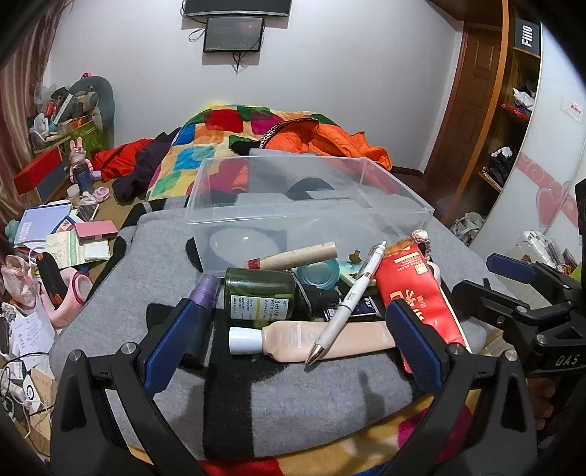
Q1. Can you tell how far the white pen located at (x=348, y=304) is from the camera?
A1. About 0.167 metres.

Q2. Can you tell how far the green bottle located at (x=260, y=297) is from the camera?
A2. About 0.155 metres.

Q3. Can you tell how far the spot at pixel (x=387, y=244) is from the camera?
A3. About 0.243 metres.

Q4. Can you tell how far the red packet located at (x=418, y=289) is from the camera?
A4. About 0.176 metres.

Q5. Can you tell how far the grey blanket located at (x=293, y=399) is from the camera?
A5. About 0.123 metres.

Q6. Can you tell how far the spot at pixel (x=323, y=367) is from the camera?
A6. About 0.147 metres.

